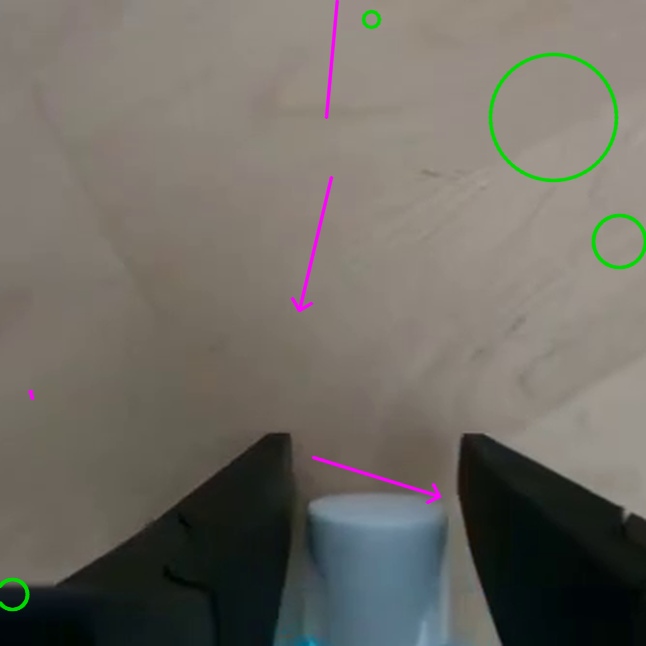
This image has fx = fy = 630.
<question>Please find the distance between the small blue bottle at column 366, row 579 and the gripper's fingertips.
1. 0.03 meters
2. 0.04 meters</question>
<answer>1.</answer>
